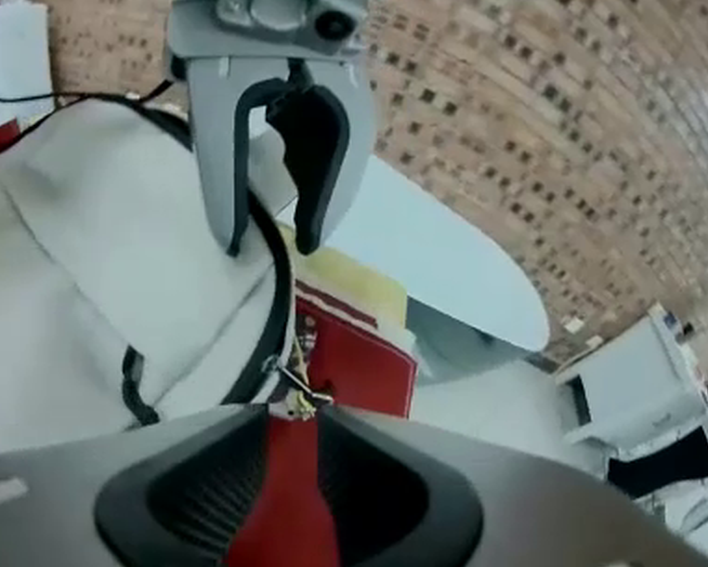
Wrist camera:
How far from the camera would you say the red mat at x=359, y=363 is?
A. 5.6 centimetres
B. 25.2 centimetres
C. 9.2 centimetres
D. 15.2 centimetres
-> B. 25.2 centimetres
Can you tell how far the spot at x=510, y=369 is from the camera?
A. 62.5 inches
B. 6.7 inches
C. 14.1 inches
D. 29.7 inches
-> A. 62.5 inches
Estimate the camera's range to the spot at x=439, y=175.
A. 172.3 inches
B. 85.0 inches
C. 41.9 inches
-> C. 41.9 inches
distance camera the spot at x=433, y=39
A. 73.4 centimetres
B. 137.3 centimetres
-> A. 73.4 centimetres
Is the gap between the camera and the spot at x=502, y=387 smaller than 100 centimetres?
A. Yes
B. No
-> B. No
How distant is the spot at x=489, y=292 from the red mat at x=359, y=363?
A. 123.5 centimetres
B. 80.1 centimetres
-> B. 80.1 centimetres
